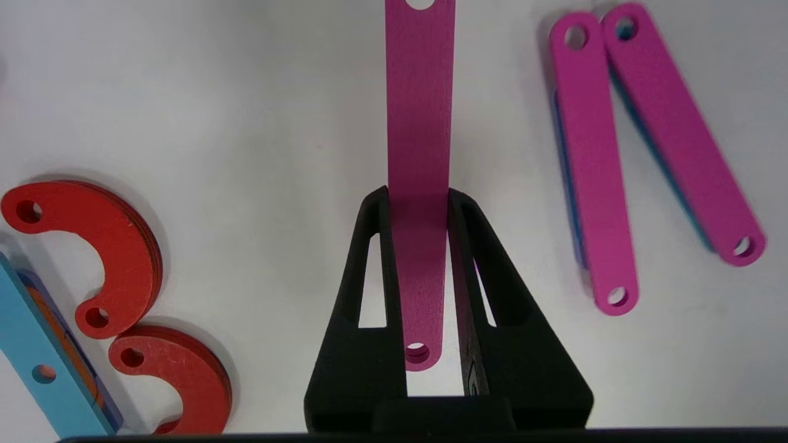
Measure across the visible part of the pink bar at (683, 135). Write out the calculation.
Physical size ≈ 2.1 cm
Edge pixels: (657, 149), (705, 124)
Size in pixels = √((705 − 657)² + (149 − 124)²) = 54 px
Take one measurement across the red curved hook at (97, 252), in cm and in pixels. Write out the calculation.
Physical size ≈ 6.6 cm
Edge pixels: (49, 181), (141, 317)
Size in pixels = √((141 − 49)² + (317 − 181)²) = 164 px
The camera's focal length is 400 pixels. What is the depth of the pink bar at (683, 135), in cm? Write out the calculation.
Depth = focal length × physical size ÷ size in pixels = 400 × 2.1 ÷ 54 = 15.6 cm
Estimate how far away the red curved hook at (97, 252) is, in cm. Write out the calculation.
Depth = focal length × physical size ÷ size in pixels = 400 × 6.6 ÷ 164 = 16.1 cm
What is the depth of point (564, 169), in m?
0.175
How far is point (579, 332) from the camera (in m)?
0.194
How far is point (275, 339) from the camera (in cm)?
18.5
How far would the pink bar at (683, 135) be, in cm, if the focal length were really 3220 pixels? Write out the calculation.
Depth = focal length × physical size ÷ size in pixels = 3220 × 2.1 ÷ 54 = 125.2 cm
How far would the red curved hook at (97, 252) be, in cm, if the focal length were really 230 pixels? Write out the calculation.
Depth = focal length × physical size ÷ size in pixels = 230 × 6.6 ÷ 164 = 9.3 cm
